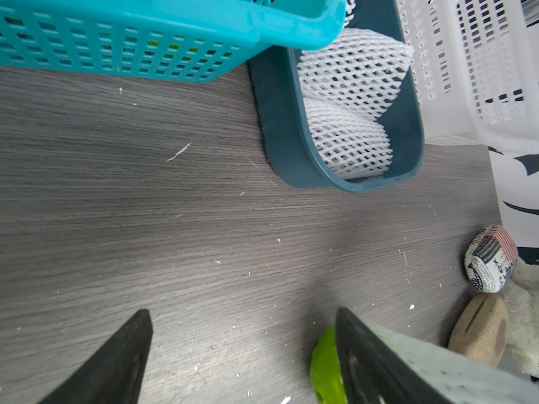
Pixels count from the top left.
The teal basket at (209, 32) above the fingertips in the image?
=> yes
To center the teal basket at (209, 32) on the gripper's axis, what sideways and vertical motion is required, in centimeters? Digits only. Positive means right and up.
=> (-1.1, 10.0)
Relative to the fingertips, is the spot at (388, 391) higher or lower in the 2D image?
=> lower
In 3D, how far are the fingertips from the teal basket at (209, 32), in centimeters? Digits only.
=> 10.6
